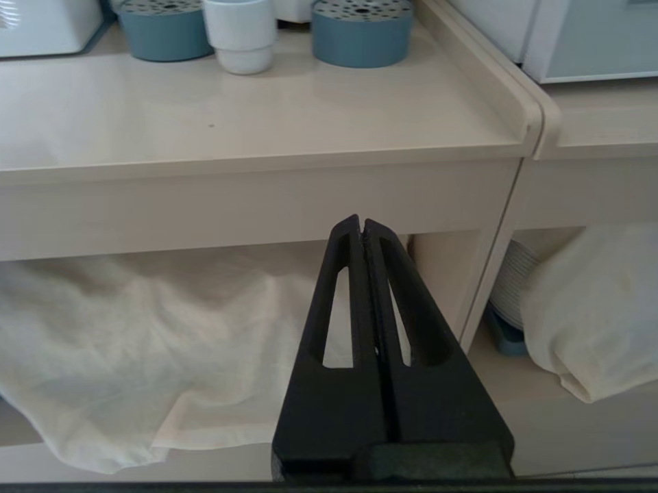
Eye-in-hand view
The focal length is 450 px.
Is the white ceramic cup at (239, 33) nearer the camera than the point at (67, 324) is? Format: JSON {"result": true}
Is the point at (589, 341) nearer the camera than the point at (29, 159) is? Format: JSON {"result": false}
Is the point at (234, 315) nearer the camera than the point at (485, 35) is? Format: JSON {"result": false}
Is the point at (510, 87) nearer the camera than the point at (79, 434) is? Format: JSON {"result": true}
